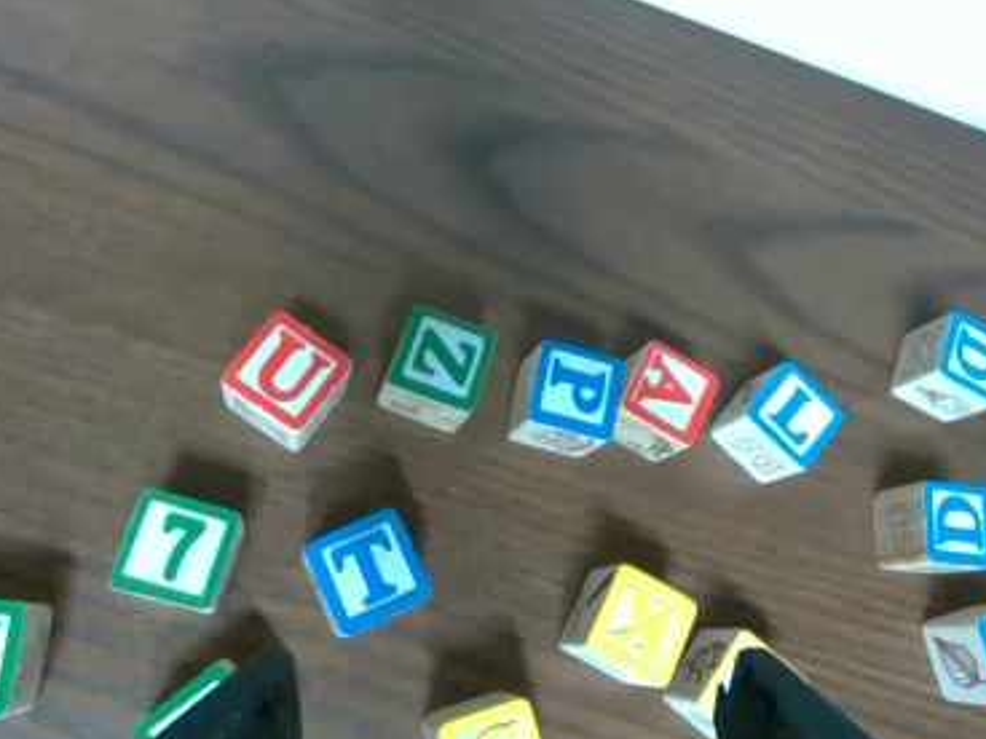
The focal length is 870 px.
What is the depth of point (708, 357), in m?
0.346
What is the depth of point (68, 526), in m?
0.273
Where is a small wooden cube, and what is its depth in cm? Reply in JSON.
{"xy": [483, 734], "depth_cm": 25.8}
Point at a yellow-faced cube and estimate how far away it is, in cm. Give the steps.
Position in the image: (633, 617)
Edge pixels: (579, 600), (682, 651)
Span in pixels = sqrt((682 - 579)^2 + (651 - 600)^2) = 115 px
Physical span ≈ 3.7 cm
Depth = focal length * physical span / span in pixels = 870 * 3.7 / 115 = 28.0 cm
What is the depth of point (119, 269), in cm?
29.8
